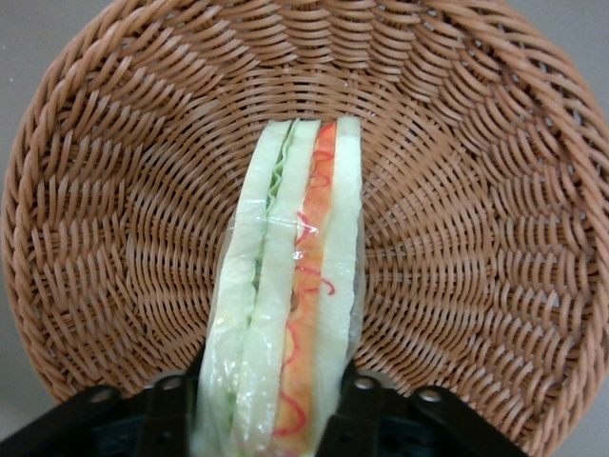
which is nearer, the spot at (44, 122) or the basket seen at (494, 238)
Answer: spot at (44, 122)
From the camera's viewpoint, is the spot at (467, 118) closer in than the spot at (468, 365)? Yes or no?
Answer: Yes
In this image, which is closer: the spot at (150, 356) or the spot at (357, 293)?
Answer: spot at (357, 293)
Estimate the distance between the camera and the spot at (512, 416). Answer in mm.
Answer: 187
